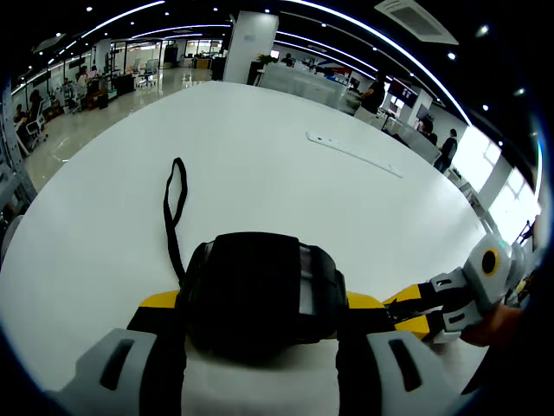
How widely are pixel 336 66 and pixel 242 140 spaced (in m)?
6.553

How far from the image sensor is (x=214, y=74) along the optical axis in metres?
3.906

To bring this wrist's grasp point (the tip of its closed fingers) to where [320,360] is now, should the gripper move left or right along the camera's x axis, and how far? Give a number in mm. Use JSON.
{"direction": "right", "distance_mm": 36}

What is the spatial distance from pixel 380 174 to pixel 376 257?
0.264m

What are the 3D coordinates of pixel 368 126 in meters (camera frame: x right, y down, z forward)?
(0.525, -0.452, 0.795)

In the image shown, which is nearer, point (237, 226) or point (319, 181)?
point (237, 226)

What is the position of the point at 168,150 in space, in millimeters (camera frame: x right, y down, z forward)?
(-153, -92, 234)

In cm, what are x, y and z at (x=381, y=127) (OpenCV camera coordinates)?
(191.6, -144.3, 247.0)

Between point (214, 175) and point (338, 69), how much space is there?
6.646 metres

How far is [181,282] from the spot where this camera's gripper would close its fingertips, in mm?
71

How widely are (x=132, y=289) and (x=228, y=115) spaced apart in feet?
1.293

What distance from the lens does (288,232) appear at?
185 millimetres

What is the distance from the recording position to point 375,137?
0.652 meters

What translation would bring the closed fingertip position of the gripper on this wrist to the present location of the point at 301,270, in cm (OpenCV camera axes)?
(0.8, -3.7, -5.2)

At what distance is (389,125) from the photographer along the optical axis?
8.565 feet

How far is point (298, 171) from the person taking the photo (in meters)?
0.269

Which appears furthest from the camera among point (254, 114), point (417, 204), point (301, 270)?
point (254, 114)

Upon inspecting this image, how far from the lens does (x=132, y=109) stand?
197.8 cm

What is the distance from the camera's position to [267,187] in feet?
0.739

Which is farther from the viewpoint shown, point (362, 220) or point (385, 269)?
point (362, 220)

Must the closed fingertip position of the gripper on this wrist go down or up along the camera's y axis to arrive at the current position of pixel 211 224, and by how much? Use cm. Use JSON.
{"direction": "up", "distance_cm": 4.6}

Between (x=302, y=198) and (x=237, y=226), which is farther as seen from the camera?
(x=302, y=198)

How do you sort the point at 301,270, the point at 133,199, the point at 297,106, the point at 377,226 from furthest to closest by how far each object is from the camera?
the point at 297,106 → the point at 377,226 → the point at 133,199 → the point at 301,270

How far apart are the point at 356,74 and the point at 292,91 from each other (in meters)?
5.946

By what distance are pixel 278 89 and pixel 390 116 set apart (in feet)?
9.759

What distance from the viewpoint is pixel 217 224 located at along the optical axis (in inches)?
6.67

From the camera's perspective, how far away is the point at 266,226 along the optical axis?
183 millimetres
